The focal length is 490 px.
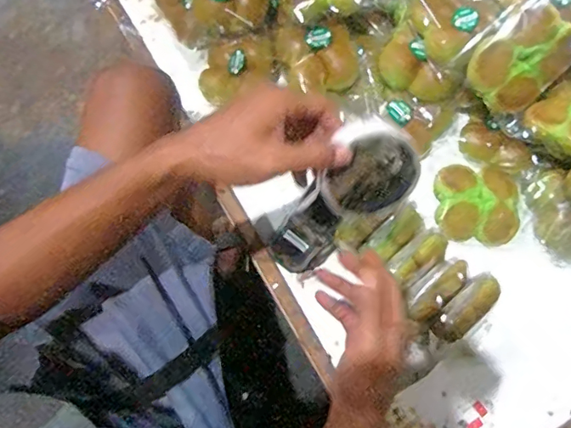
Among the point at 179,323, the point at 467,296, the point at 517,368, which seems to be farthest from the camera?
the point at 517,368

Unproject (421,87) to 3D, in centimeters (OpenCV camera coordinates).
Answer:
(18.9, -17.6, 68.7)

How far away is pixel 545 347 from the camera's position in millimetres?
687

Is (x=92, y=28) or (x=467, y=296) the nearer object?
(x=467, y=296)

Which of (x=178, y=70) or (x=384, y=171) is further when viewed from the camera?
(x=178, y=70)

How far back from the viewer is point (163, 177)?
1.200 feet

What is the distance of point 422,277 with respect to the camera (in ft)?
1.992

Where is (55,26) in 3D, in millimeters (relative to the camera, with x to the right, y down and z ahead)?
(-482, -393, 1032)

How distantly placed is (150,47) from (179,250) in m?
0.372

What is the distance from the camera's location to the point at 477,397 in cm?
66.9

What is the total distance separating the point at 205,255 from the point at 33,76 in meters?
0.691

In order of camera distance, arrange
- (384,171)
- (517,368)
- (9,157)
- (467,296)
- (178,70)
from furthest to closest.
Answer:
1. (9,157)
2. (178,70)
3. (517,368)
4. (467,296)
5. (384,171)

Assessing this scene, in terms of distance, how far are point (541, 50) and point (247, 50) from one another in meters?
0.381

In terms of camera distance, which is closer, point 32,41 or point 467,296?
point 467,296

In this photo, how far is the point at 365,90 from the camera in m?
0.706

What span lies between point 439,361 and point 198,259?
0.362 meters

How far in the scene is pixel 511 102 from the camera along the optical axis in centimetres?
65.0

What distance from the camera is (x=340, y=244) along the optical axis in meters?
0.619

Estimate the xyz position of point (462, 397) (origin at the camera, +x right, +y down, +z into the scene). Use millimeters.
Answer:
(241, 249, 669)

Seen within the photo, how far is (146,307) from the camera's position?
51.5 centimetres

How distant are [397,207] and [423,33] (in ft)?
0.796

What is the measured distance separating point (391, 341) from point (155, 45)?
1.868 ft

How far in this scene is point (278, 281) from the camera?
685 mm
